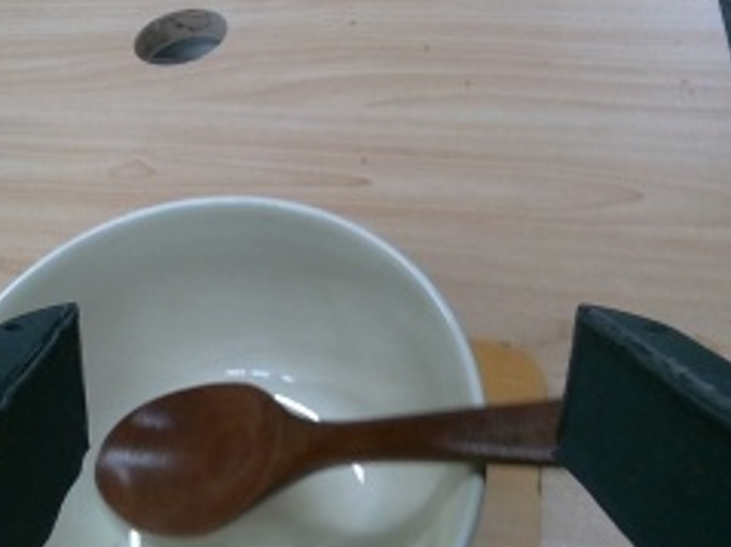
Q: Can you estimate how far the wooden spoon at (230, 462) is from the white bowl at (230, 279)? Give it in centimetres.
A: approx 5.2 centimetres
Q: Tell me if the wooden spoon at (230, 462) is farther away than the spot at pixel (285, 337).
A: no
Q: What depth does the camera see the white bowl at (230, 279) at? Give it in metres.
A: I'd say 0.179 metres.
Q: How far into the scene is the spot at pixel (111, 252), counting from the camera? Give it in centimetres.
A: Looks like 16.6 centimetres.
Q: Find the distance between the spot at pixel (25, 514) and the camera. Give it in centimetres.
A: Roughly 7.1 centimetres from the viewpoint.
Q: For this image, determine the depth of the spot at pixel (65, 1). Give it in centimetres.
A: Its depth is about 37.0 centimetres.
